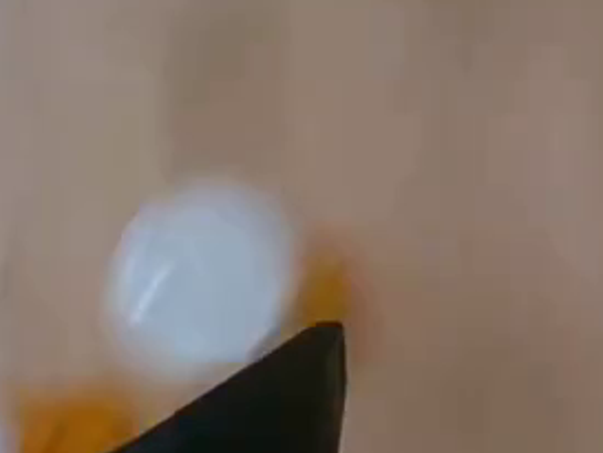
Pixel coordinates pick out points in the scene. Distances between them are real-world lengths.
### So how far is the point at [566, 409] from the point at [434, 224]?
7.2 cm.

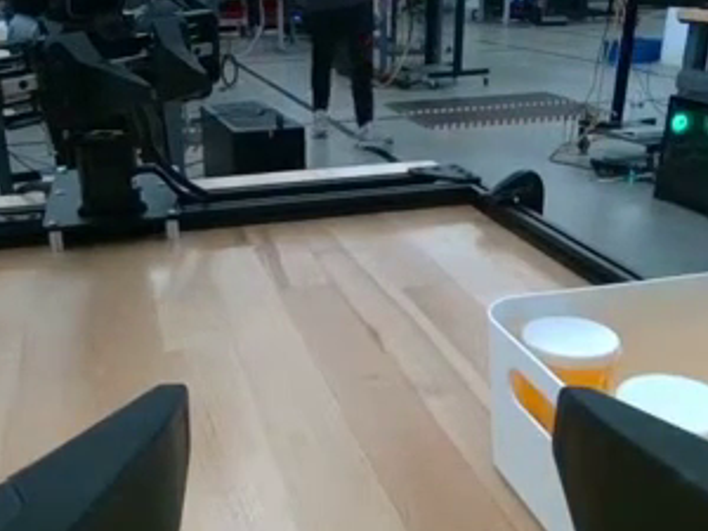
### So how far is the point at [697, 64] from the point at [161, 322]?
361.8 cm.

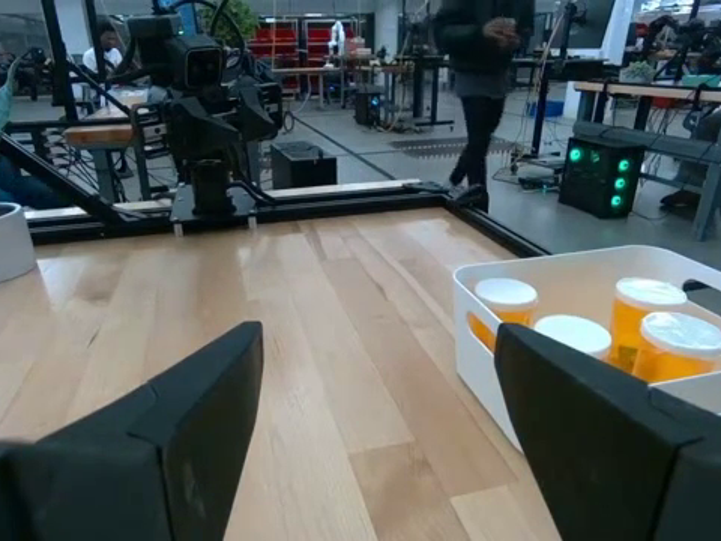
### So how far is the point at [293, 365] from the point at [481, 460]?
16.8 cm.

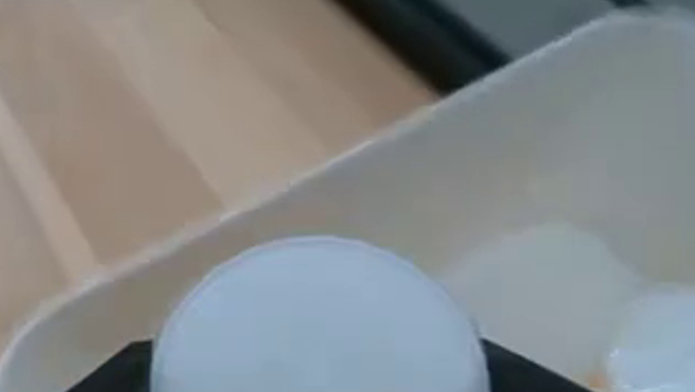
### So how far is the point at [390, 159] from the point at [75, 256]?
12.1 cm.

